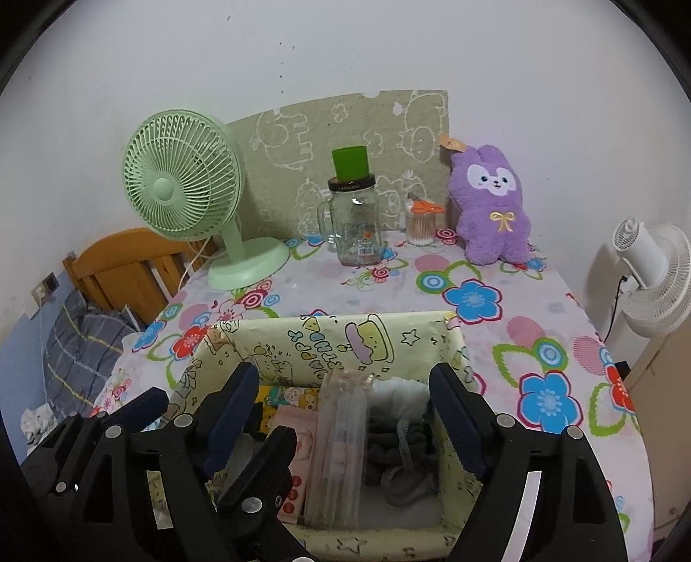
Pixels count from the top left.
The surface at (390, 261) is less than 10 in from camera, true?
nope
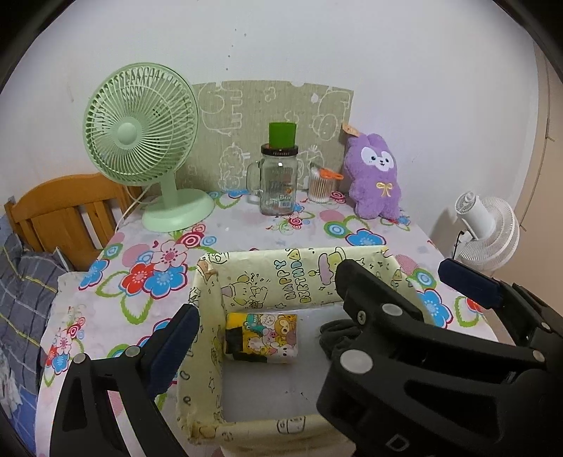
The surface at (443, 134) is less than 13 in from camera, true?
nope
